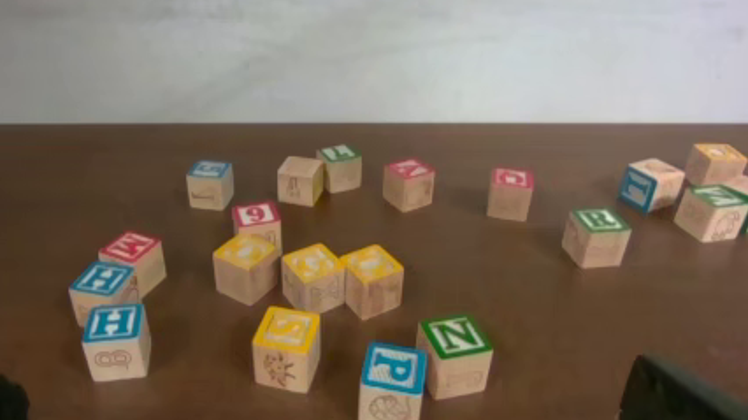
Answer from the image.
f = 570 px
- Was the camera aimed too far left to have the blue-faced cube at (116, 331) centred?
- No
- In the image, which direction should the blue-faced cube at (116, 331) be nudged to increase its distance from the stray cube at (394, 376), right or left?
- Left
